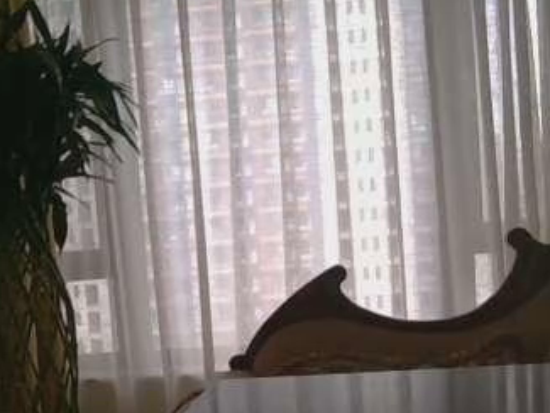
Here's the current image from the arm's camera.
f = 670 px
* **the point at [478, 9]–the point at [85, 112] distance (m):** 1.51
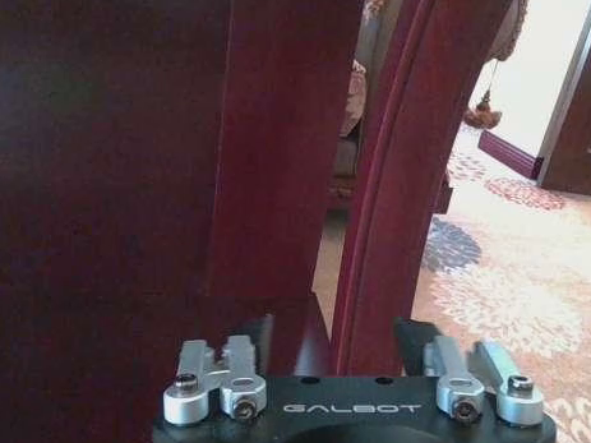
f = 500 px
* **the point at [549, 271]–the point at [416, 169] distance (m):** 1.02
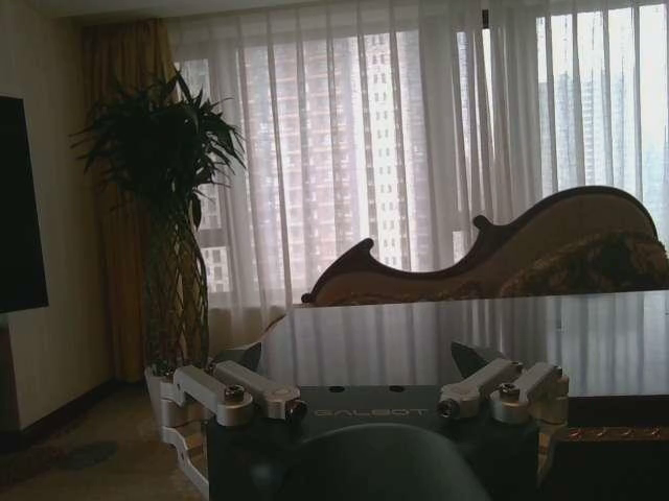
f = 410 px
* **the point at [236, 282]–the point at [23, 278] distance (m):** 1.17
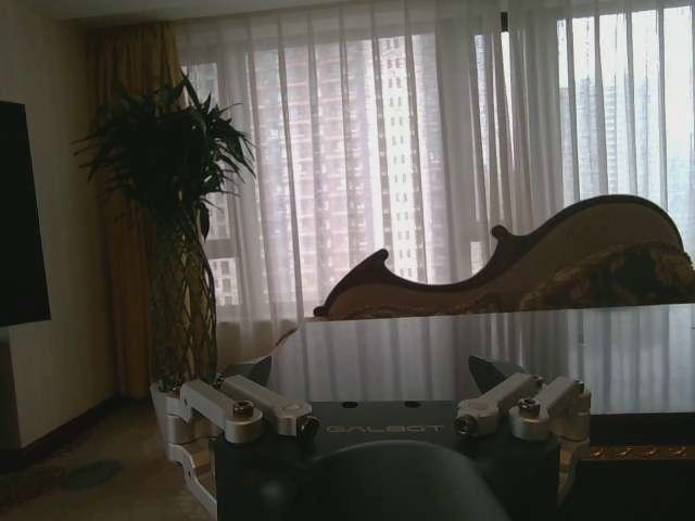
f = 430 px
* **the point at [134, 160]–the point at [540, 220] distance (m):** 2.19
